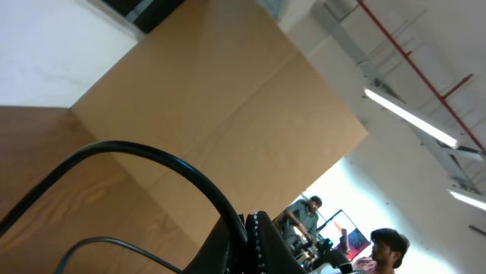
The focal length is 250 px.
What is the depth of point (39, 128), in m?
0.709
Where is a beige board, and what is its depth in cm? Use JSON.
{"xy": [213, 94], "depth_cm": 90.5}
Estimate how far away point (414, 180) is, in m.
3.660
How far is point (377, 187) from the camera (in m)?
3.673
